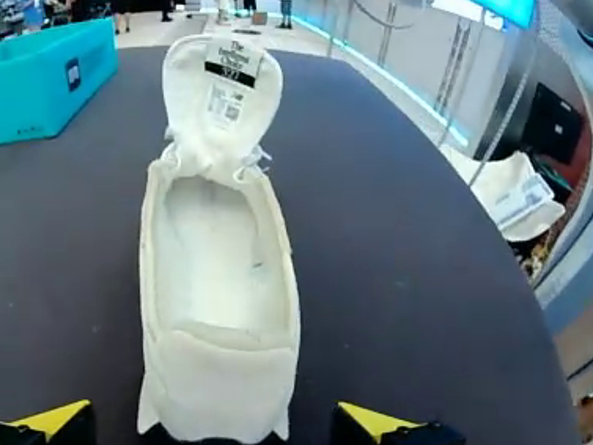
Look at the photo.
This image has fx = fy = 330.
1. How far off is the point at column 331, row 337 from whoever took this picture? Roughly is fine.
The depth is 24 cm.
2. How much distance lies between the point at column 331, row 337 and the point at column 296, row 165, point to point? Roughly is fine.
Roughly 23 cm in a straight line.
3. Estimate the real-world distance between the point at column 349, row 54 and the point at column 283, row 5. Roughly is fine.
approx 193 cm
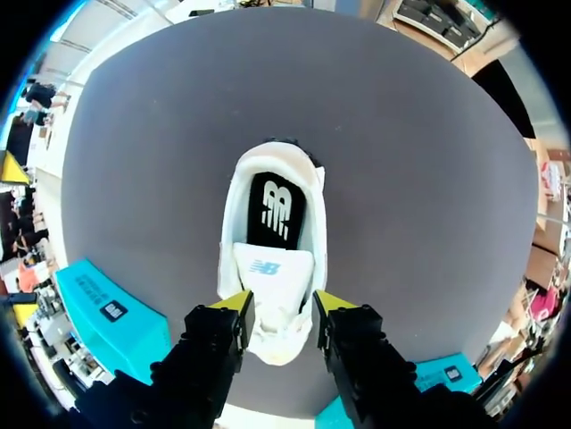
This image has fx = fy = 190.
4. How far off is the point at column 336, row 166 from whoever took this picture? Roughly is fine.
The depth is 22 cm.
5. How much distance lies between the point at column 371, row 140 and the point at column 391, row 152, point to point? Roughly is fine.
Roughly 3 cm in a straight line.
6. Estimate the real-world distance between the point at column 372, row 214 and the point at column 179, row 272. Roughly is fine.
approx 30 cm
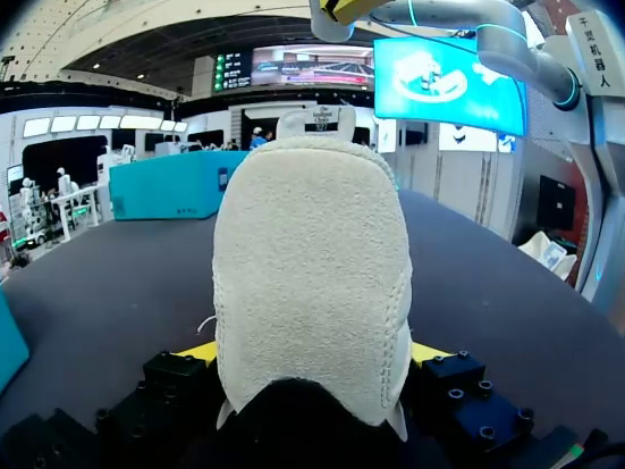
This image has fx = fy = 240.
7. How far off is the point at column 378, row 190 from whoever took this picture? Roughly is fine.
The depth is 7 cm.
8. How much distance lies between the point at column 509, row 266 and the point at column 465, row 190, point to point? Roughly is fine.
Roughly 401 cm in a straight line.
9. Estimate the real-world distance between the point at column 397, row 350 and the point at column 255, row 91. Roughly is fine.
approx 638 cm
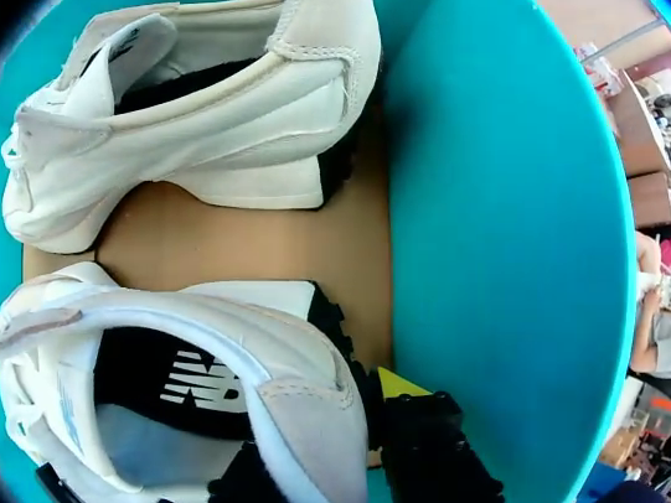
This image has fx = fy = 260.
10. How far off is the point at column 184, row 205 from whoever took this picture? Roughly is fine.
The depth is 14 cm.
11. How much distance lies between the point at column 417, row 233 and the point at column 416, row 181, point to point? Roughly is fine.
Roughly 3 cm in a straight line.
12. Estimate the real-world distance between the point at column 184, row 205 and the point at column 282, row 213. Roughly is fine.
approx 6 cm
